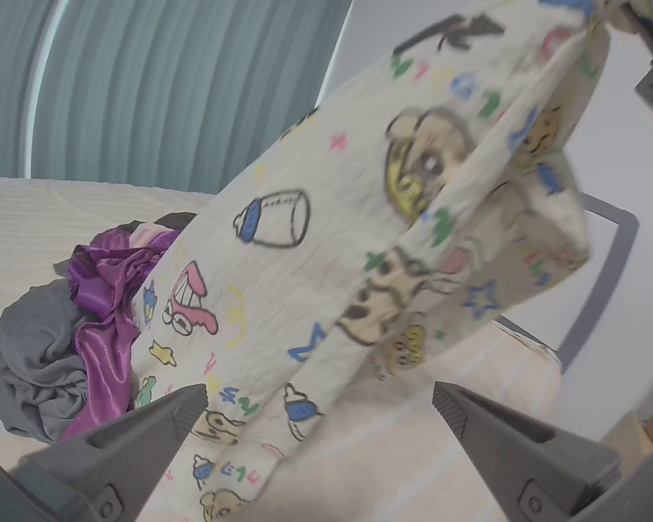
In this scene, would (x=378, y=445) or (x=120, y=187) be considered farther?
(x=120, y=187)

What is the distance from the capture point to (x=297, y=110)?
1526 millimetres

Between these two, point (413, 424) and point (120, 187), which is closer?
point (413, 424)

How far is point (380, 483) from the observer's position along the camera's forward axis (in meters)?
0.172

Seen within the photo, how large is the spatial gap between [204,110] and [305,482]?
1678mm

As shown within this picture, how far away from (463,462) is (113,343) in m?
0.387

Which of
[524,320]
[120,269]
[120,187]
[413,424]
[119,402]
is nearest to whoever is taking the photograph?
[119,402]

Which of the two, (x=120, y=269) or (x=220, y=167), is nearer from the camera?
(x=120, y=269)

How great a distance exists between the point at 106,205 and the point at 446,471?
0.999m

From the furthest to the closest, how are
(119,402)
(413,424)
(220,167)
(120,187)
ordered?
(220,167)
(120,187)
(413,424)
(119,402)

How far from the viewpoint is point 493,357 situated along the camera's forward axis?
45.2 cm

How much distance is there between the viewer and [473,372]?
38.2 centimetres

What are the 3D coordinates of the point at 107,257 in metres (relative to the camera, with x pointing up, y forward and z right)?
(0.006, 0.212, -0.246)

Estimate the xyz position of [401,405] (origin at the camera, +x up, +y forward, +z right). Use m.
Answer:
(-0.186, 0.275, 0.097)

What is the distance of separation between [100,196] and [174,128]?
0.764 m

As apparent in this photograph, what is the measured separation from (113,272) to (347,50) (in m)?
1.824

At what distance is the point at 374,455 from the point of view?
0.658 ft

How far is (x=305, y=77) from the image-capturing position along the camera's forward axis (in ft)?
4.690

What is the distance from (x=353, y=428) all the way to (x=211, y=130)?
1.631 metres

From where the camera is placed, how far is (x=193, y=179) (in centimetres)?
136.5

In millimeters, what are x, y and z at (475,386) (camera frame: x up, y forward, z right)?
(-212, 344, 255)

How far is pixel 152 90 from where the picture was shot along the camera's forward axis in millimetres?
986

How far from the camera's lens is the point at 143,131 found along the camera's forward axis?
1.065 metres
